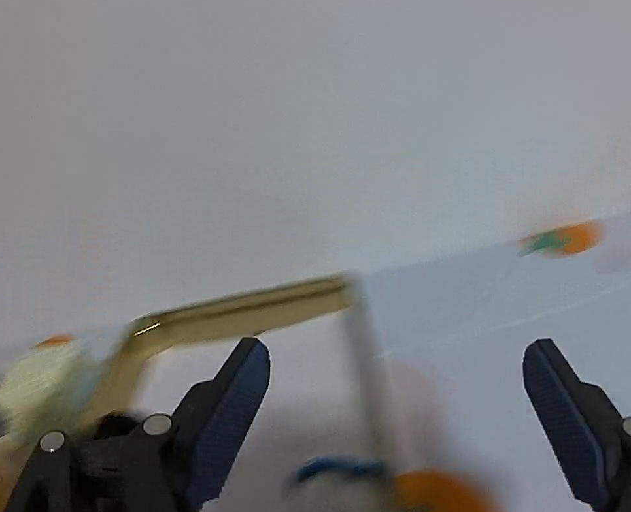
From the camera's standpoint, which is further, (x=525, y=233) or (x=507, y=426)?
(x=525, y=233)

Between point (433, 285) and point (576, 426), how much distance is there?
0.913 ft

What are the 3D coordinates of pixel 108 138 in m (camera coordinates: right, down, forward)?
(-0.192, -0.101, 0.319)

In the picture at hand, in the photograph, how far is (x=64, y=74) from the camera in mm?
287

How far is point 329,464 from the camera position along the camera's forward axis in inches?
8.13

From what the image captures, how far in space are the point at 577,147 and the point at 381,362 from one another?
0.948ft

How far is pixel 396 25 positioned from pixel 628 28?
0.255 metres

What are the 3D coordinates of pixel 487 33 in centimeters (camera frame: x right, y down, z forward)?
(14.0, -19.1, 28.3)

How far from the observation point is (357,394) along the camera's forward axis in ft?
0.823

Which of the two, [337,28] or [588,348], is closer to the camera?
[588,348]

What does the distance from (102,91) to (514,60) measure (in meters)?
0.366

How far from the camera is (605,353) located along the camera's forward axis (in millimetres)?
210

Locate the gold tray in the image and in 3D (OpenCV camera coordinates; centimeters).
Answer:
(259, 309), at (-4.4, 4.2, 31.0)

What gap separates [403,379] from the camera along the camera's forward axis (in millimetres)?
253

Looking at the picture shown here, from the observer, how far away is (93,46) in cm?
27.8

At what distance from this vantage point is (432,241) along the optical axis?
375mm

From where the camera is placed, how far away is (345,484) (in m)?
0.192
